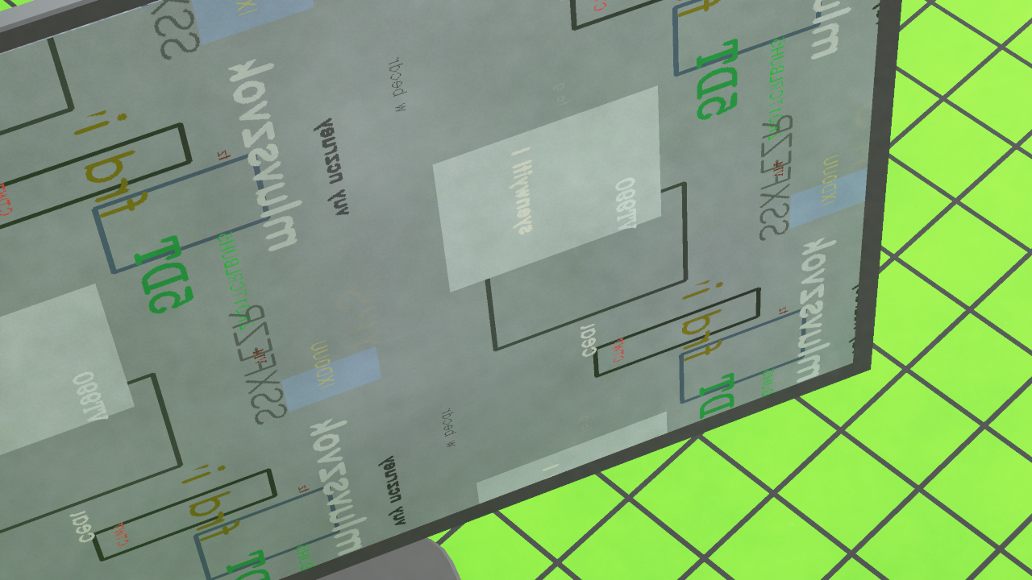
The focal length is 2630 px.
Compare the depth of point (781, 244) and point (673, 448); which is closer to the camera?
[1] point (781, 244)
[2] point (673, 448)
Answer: [1]
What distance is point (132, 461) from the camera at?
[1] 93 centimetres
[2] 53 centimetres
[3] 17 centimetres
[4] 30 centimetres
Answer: [1]
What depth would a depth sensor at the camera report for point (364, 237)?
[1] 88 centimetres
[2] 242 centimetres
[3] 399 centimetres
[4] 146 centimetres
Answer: [1]
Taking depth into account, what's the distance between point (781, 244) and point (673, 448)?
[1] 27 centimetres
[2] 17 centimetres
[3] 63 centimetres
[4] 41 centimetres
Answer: [1]
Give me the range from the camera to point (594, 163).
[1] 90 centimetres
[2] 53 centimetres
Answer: [1]
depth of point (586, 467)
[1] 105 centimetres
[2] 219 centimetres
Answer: [1]
